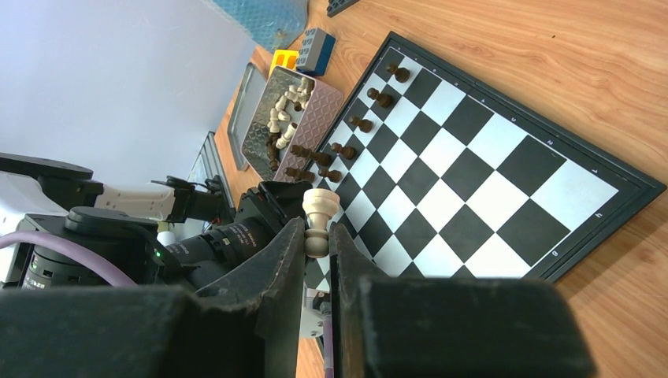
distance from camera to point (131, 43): 773 mm.
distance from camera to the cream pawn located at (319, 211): 142 mm.
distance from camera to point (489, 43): 325 mm.
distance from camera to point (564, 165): 232 mm.
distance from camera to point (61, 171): 391 mm.
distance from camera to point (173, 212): 655 mm.
